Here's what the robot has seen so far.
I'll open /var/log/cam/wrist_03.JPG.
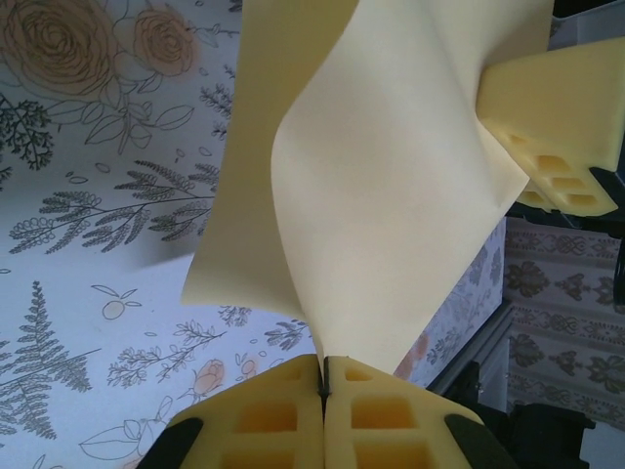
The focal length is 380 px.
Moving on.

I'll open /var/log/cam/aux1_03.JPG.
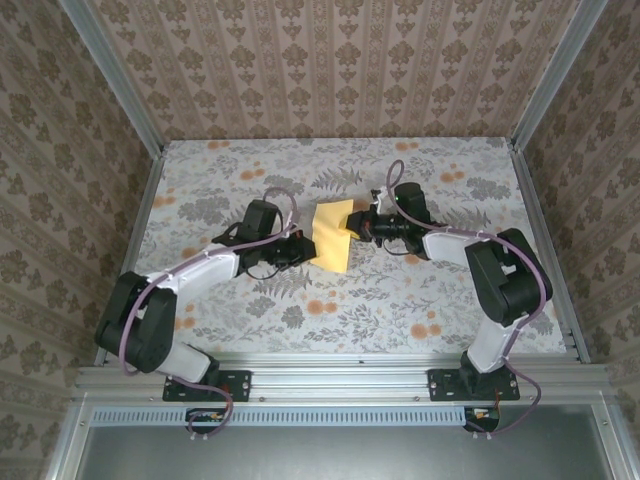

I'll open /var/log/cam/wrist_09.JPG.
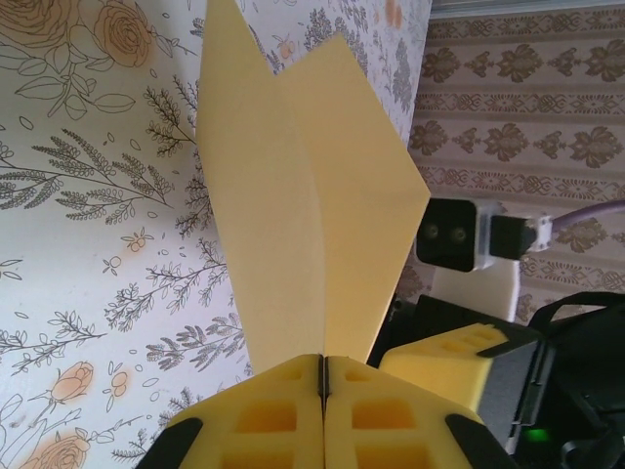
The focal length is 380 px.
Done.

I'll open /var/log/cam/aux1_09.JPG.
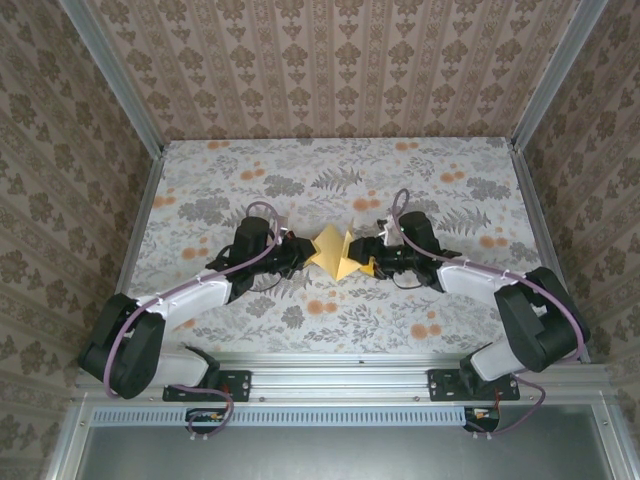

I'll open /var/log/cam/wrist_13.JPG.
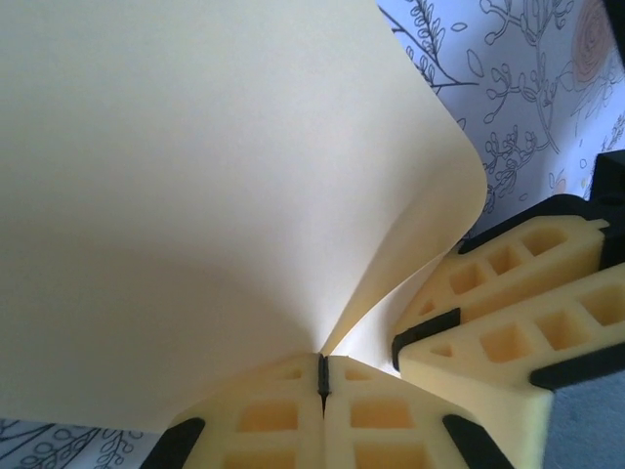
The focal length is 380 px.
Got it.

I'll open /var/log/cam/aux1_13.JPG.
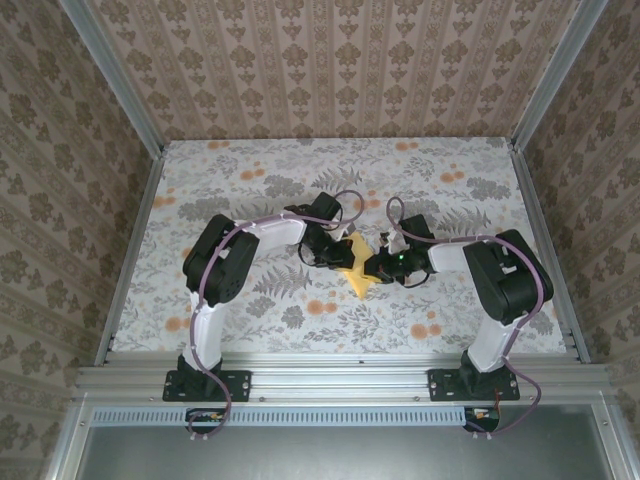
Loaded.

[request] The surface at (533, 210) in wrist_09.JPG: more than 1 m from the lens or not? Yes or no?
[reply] No
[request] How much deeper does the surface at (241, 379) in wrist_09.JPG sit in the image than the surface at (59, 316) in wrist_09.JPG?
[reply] Just about 0.142 m.
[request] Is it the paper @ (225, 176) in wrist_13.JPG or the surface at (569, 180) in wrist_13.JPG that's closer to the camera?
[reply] It looks like the paper @ (225, 176) in wrist_13.JPG is nearer.
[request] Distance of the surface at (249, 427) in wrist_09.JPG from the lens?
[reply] Looks like 0.070 m.
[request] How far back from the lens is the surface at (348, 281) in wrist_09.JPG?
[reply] Maybe 0.137 m.
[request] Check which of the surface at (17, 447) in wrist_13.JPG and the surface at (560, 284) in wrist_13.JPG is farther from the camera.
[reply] The surface at (560, 284) in wrist_13.JPG, by depth.
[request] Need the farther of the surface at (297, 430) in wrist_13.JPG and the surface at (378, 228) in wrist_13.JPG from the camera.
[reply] the surface at (378, 228) in wrist_13.JPG
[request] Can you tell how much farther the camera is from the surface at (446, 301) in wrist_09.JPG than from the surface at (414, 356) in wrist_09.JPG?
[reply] Depth difference is 0.070 m.
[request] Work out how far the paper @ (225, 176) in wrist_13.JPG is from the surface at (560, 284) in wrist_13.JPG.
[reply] Just about 0.092 m.
